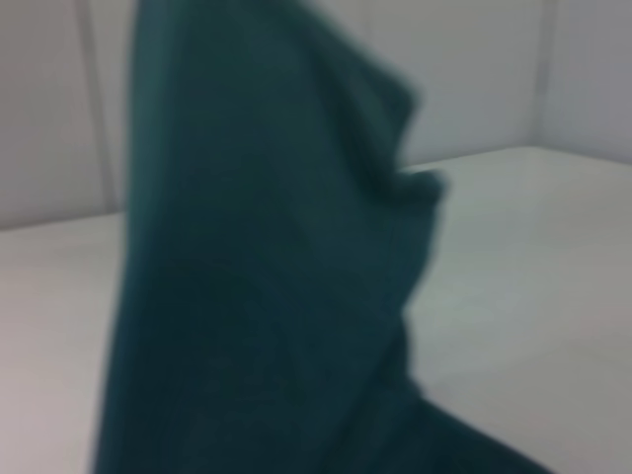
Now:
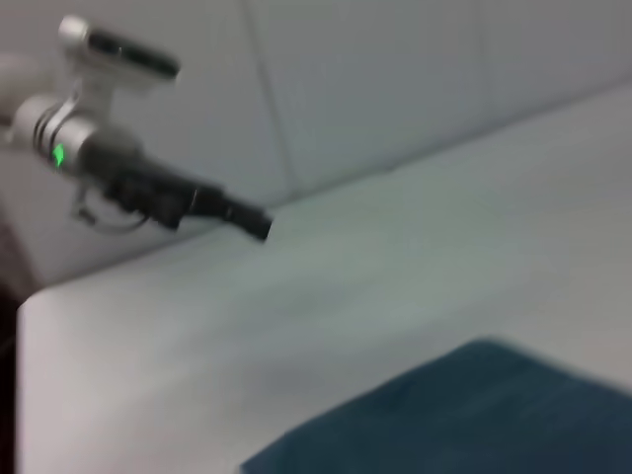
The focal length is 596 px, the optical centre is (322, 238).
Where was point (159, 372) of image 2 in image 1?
out of view
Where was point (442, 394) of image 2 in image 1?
out of view
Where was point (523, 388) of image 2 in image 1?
out of view
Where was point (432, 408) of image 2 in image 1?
out of view
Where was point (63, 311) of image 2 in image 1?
out of view
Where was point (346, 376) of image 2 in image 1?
out of view
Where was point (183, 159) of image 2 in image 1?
out of view
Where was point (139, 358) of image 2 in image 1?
out of view
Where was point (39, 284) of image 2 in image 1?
out of view
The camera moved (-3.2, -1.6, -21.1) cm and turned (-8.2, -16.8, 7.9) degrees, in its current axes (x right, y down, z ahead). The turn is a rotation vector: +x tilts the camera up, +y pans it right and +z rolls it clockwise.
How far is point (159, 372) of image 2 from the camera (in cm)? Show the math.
Same point in image 1: out of view, so can't triangulate
Depth ~ 57.3 cm
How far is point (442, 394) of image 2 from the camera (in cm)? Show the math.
Same point in image 1: out of view, so can't triangulate
Depth ~ 45.3 cm
